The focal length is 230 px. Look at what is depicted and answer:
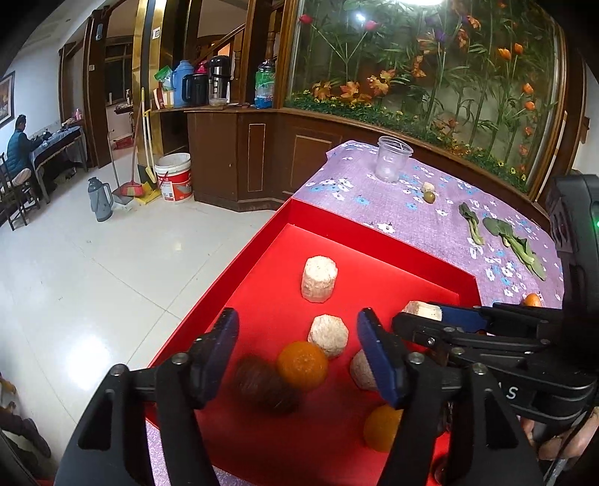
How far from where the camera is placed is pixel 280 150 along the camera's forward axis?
1.380 meters

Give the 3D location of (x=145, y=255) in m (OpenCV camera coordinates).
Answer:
(-0.938, 0.023, 1.191)

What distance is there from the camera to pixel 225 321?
0.100 m

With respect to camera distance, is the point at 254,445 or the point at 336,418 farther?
the point at 336,418

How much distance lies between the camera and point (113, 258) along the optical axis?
44.27 inches

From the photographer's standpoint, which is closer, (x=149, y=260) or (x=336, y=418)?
(x=336, y=418)

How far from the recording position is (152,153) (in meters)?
1.537

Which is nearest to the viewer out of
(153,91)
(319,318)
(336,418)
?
(336,418)

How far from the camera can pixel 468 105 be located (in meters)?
0.864

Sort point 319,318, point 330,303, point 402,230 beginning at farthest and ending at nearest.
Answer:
point 402,230
point 330,303
point 319,318

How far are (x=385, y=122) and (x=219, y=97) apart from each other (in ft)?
3.757

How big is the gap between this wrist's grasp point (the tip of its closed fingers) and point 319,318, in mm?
37

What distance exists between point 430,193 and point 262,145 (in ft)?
3.964

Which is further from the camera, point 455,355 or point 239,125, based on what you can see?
point 239,125

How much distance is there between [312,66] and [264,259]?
4.605 ft

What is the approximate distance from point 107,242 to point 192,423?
1772 millimetres

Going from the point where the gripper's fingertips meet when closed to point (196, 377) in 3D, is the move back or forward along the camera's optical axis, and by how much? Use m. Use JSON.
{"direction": "back", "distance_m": 0.067}

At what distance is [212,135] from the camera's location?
4.162 feet

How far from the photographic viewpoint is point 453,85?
2.699 ft

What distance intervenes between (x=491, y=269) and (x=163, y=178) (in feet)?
6.229

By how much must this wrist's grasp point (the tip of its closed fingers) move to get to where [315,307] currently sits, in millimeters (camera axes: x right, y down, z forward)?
(15, 12, 58)

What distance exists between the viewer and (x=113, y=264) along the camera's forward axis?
1.091m

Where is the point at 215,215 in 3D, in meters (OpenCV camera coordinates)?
(-0.589, -0.257, 1.546)

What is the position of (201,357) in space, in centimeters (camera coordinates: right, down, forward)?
(-3.6, 3.9, 7.3)

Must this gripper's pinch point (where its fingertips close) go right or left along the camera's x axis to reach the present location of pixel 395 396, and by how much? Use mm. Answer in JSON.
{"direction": "right", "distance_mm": 32}

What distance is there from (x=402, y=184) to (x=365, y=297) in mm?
357

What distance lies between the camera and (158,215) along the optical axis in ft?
4.847
